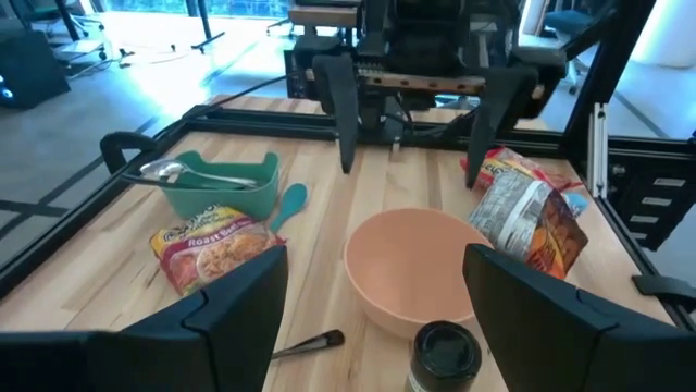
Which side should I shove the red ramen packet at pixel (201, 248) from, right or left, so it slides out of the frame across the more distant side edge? Left.
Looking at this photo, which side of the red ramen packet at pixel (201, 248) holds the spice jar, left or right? Right.
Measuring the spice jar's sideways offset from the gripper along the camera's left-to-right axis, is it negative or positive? Positive.
